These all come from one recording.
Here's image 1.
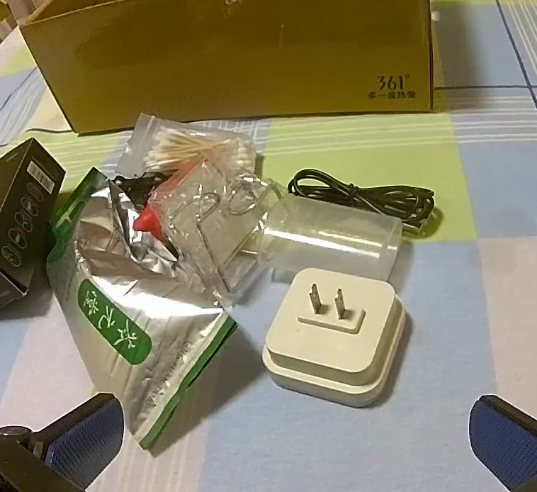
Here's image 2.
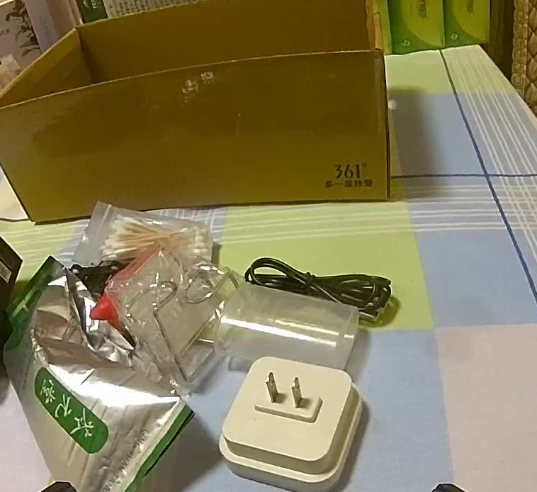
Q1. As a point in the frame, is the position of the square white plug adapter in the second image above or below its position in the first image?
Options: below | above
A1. below

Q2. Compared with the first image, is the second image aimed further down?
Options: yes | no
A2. no

